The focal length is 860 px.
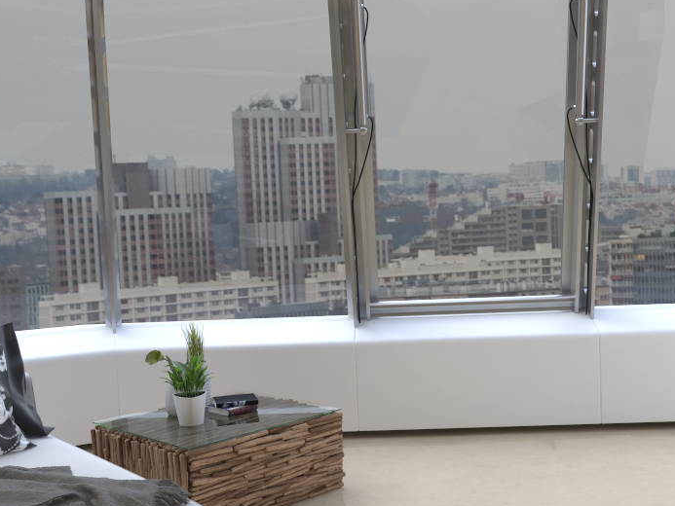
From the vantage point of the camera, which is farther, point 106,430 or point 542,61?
point 542,61

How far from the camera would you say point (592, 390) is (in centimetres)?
537

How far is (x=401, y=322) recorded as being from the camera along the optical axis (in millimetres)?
5692

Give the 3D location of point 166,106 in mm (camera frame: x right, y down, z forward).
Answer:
(-1093, -936, 5603)

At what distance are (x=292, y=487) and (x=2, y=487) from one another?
152 cm

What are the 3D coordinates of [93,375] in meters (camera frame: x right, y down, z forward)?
(-1.55, 0.78, 5.54)

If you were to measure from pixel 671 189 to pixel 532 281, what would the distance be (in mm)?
1083

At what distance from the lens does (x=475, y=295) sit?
589 centimetres

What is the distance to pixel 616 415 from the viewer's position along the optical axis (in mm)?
5363

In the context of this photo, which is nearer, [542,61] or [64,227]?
[542,61]

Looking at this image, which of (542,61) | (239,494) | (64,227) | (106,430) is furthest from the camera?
(64,227)

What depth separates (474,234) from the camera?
575cm

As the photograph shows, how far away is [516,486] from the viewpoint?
14.5ft

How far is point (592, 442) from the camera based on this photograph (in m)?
5.15

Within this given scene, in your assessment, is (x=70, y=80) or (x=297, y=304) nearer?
(x=70, y=80)

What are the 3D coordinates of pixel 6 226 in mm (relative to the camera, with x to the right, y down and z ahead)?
(-2102, -169, 5596)

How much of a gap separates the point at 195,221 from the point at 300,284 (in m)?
0.83

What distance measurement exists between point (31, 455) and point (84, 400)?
1.77 m

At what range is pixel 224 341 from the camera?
18.4 ft

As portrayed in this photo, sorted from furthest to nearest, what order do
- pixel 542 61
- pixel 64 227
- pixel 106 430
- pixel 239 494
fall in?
pixel 64 227
pixel 542 61
pixel 106 430
pixel 239 494

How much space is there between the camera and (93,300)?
19.7ft

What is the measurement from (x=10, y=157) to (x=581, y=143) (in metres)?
3.54

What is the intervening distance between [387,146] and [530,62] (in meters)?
1.03
